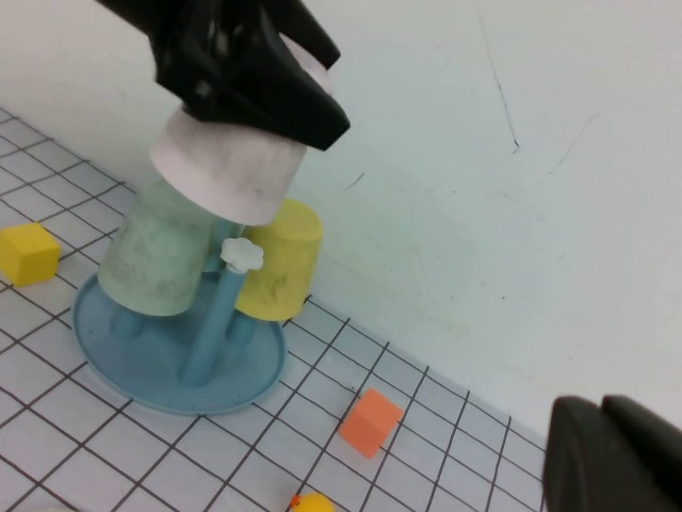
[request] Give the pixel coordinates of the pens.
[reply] I'd need a view that shows the pens, and this one doesn't.
[request] what depth is the yellow cup at
Measure in centimeters. Tell me briefly.
[reply] Roughly 44.4 centimeters from the viewpoint.
[request] Tell me the depth offset from the white flower cap @ [242, 255] to pixel [30, 94]. Measure in centimeters. Tell me briefly.
[reply] 20.8 centimeters, approximately.
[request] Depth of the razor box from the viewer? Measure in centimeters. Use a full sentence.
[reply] I can't answer that: there isn't a razor box in the photo.
